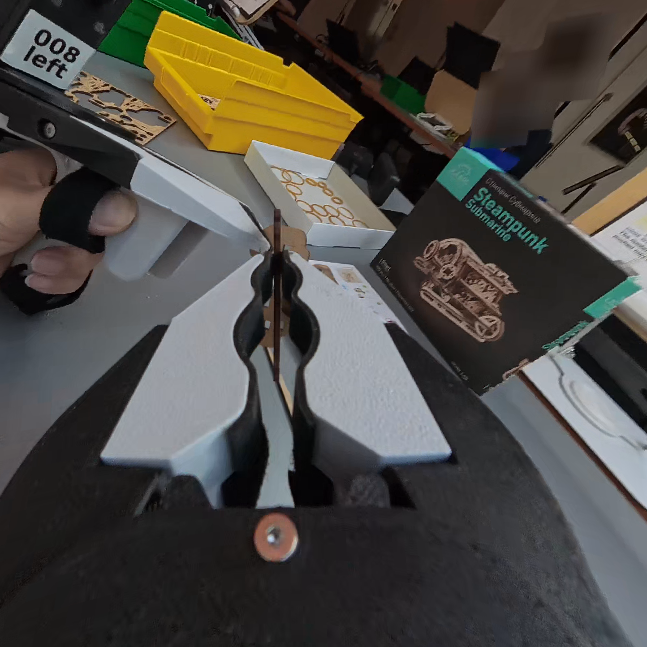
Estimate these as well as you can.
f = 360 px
1. Not the pixel distance, the real one: how far is the spot at column 55, row 28 from the spot at column 189, row 264?
183 mm
2. Not the pixel distance, the real one: how far is the spot at column 235, row 500 from the spot at column 624, row 568?
350 mm
3. Not the pixel distance, the real one: how far is the spot at column 123, row 494 from the spot at column 449, row 589?
49 mm
4. How far does the camera sit from the spot at column 449, row 589?
51 mm
